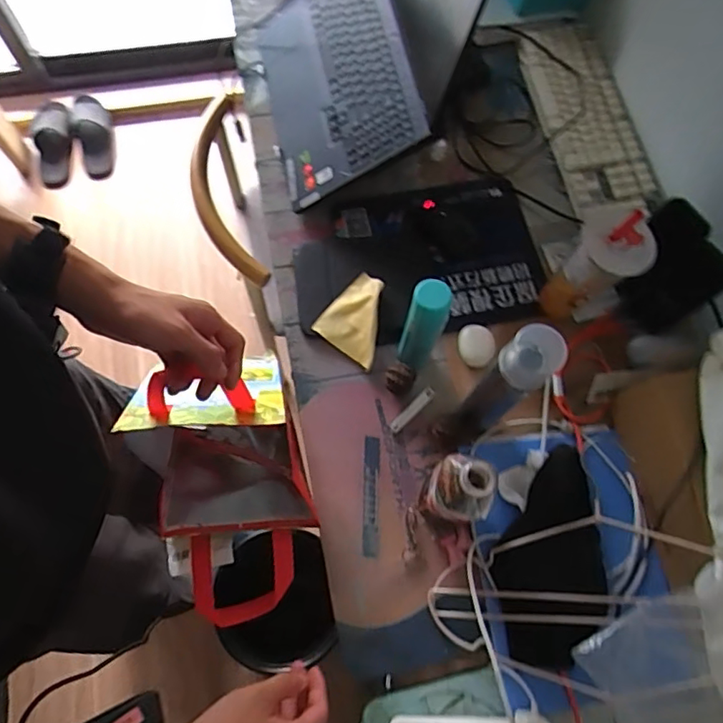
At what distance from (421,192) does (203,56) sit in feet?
4.013

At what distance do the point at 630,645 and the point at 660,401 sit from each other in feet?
0.955

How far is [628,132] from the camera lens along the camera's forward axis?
886 mm

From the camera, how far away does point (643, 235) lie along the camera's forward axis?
25.60 inches

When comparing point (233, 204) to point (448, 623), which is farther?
point (233, 204)

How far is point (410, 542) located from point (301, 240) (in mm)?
463

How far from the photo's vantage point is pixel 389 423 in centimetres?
75.7

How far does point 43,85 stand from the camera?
1787 millimetres

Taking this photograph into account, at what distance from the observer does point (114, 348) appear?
158.6 centimetres

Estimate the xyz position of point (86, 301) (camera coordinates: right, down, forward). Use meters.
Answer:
(-0.229, -0.050, 0.467)

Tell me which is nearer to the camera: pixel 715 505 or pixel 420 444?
pixel 715 505

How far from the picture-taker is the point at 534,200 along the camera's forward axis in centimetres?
89.0

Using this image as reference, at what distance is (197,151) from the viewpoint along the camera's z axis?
0.979 metres

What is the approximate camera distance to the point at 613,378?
75.2cm

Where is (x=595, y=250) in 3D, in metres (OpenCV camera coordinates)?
(0.278, -0.132, 0.665)

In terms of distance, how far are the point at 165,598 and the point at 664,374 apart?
774mm

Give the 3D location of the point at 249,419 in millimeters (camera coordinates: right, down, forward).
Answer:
(-127, 66, 634)

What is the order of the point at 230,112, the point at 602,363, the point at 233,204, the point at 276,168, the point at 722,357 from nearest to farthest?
1. the point at 722,357
2. the point at 602,363
3. the point at 276,168
4. the point at 230,112
5. the point at 233,204

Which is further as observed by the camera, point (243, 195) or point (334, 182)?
point (243, 195)

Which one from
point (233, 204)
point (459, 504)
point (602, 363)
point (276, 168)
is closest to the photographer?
point (459, 504)

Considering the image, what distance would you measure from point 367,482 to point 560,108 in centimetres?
67.9

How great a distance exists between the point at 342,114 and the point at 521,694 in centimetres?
79.6

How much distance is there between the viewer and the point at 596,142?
2.924 feet
